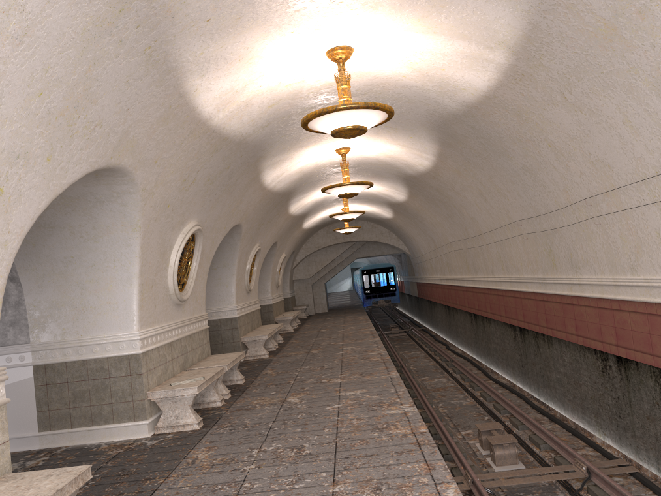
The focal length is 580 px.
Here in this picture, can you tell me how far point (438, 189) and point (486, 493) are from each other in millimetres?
7659

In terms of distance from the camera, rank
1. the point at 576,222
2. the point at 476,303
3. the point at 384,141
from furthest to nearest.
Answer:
the point at 476,303 > the point at 384,141 > the point at 576,222

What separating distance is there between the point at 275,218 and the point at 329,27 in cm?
924

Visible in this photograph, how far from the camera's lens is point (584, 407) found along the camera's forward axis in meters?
8.29

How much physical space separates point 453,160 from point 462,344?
8.58 meters

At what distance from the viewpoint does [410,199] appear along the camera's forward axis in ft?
51.4

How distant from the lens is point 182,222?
7940 mm

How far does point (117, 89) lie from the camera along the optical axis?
180 inches

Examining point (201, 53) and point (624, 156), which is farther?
point (624, 156)

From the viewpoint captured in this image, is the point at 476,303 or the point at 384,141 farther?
the point at 476,303

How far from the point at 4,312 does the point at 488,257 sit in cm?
901

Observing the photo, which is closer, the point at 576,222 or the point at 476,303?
the point at 576,222

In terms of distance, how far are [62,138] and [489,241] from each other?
9145mm

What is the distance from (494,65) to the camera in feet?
19.6

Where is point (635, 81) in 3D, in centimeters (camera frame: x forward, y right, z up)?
(468, 247, 134)

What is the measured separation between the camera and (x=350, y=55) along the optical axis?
20.4ft

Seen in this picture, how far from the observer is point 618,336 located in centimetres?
675

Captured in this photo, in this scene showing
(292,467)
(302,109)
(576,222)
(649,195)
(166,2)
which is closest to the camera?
(166,2)

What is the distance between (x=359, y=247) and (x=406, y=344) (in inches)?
277

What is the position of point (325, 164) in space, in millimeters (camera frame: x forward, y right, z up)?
(12139, -96, 1759)

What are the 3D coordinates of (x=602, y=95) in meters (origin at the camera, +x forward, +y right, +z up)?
(5.19, 2.44, 1.37)

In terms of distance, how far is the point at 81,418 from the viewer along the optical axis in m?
6.78

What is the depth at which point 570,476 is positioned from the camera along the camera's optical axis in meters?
6.51
